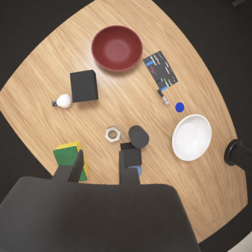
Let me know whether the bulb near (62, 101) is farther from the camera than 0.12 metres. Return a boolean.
True
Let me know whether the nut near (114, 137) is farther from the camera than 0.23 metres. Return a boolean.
True
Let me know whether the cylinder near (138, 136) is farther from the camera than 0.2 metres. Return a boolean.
True
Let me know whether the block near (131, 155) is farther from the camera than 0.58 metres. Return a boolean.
False
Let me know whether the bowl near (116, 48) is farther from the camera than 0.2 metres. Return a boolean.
True
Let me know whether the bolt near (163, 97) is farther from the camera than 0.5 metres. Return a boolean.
False
